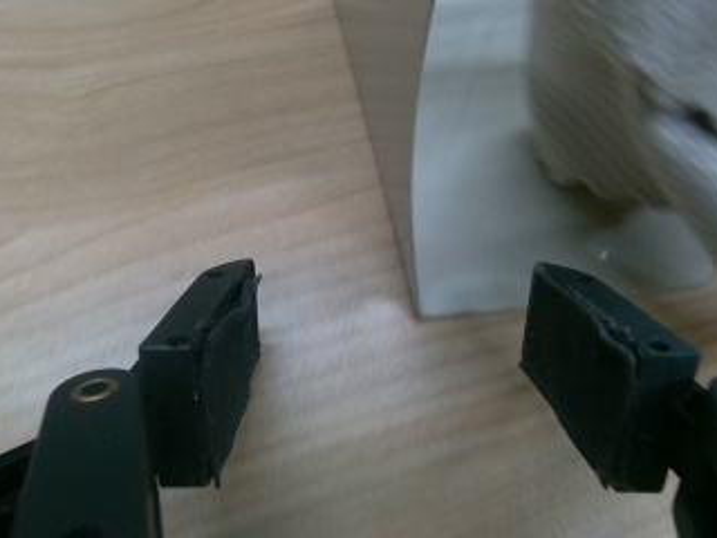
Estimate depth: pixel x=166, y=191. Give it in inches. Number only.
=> 5.0
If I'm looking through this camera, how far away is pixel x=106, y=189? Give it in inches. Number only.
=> 5.0
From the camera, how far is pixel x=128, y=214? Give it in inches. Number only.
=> 4.8
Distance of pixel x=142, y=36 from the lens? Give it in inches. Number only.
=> 6.2
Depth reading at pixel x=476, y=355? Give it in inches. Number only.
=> 4.4
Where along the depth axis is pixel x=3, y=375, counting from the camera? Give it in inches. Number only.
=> 3.9
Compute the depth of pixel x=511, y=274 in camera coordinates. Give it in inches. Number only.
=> 4.9
